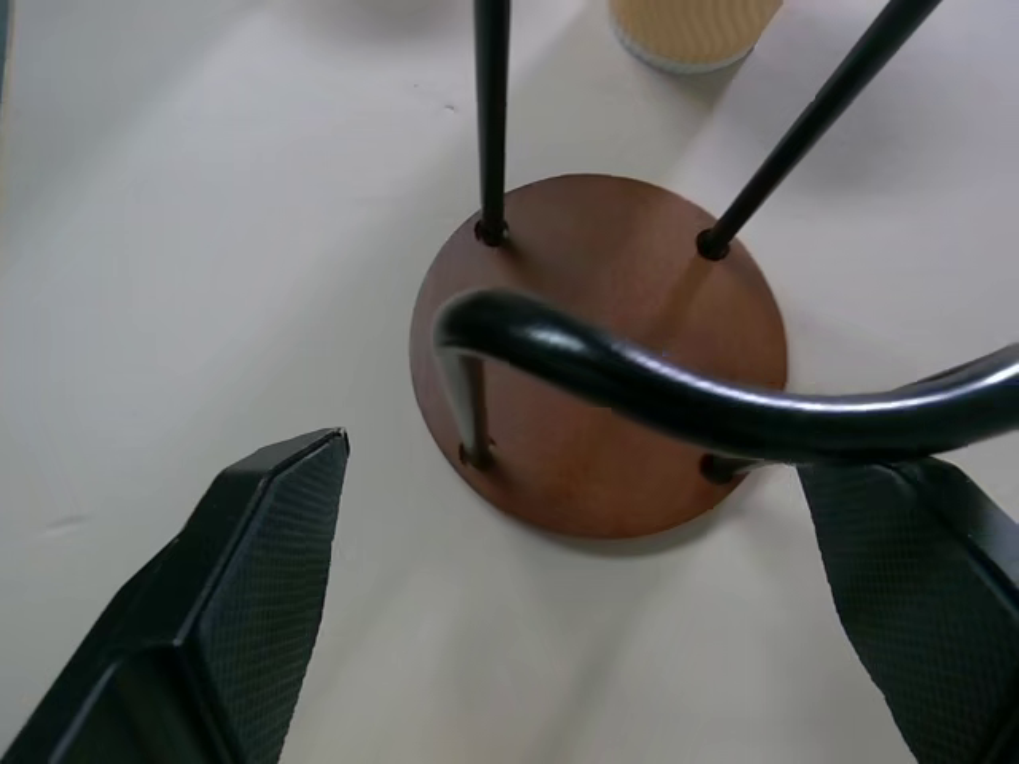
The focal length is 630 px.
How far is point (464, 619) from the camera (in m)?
0.165
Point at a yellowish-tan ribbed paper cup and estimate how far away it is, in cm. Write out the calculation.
Pixel: (696, 34)
Endpoints: (616, 36), (760, 36)
Apparent span = 760 - 616 = 144 px
True span ≈ 4.7 cm
Distance from the camera = focal length * true span / apparent span = 630 * 4.7 / 144 = 20.6 cm
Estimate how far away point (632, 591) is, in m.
0.168
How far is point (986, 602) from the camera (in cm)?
6.1
